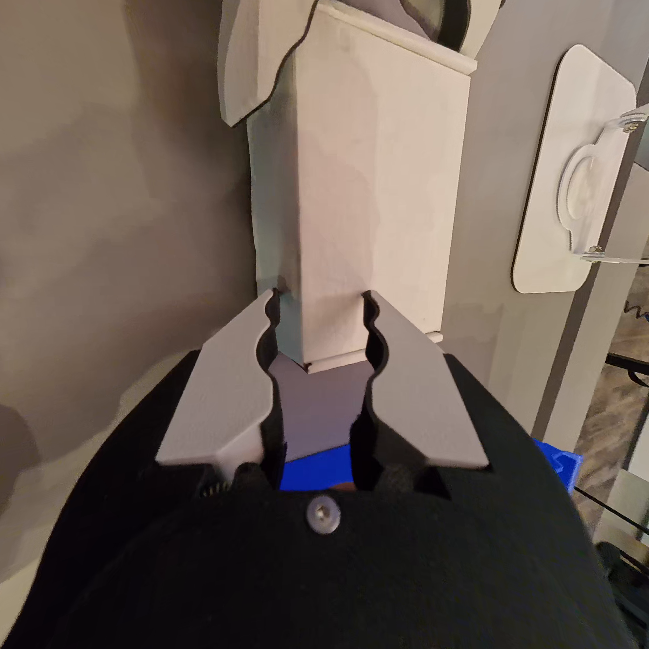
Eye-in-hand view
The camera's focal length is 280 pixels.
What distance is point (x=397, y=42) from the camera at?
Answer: Maybe 4.9 inches.
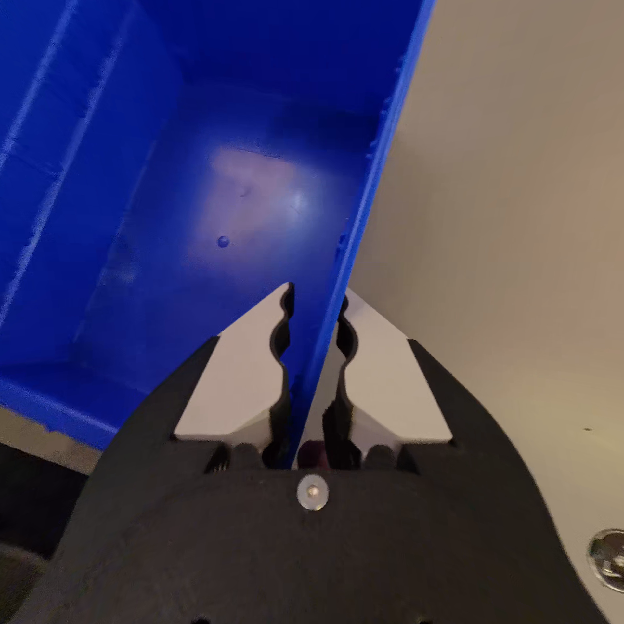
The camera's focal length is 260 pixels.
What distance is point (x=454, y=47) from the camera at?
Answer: Maybe 8.1 inches.
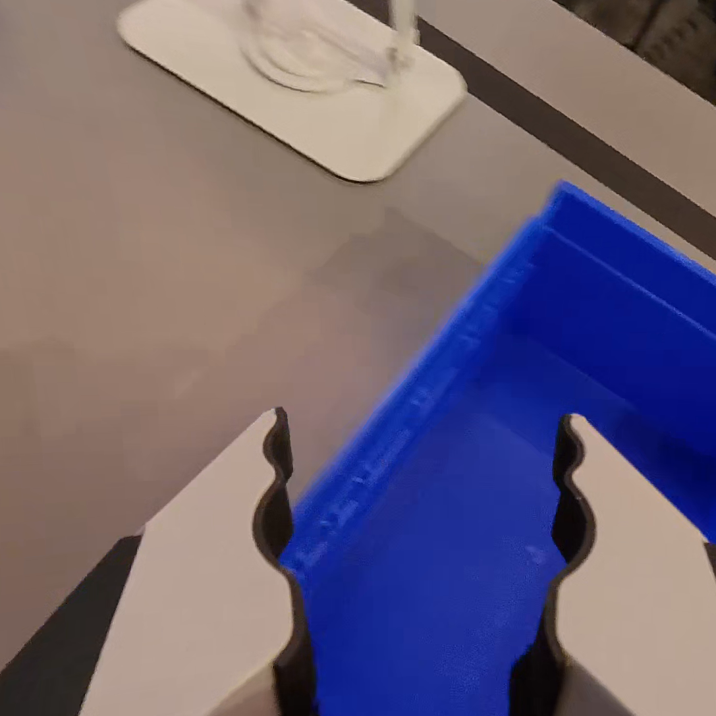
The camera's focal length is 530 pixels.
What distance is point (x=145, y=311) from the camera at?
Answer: Maybe 13.6 inches.
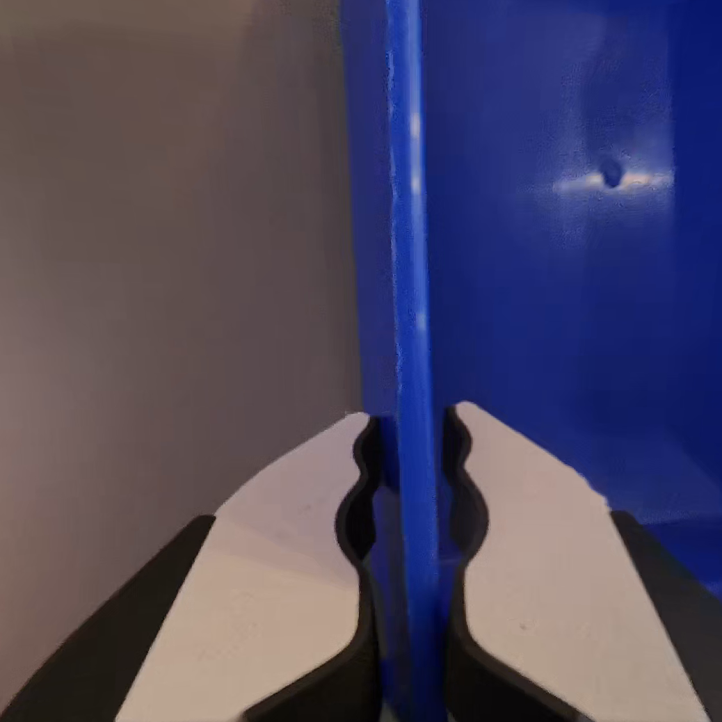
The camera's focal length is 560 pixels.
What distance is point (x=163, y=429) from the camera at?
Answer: Maybe 6.6 inches.
